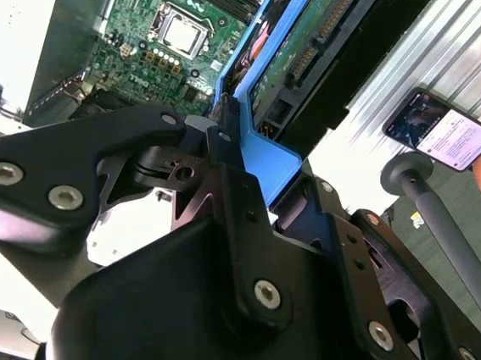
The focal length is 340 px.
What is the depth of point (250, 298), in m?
0.062
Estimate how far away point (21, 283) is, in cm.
6.2
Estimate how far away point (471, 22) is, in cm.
42.1
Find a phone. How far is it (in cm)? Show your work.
Pixel: (427, 124)
Edges: (426, 154), (454, 108)
Apparent size = √((454 - 426)² + (154 - 108)²) = 54 px
Real size ≈ 7.7 cm
Distance from the camera = focal length · real size / apparent size = 340 · 7.7 / 54 = 48.5 cm
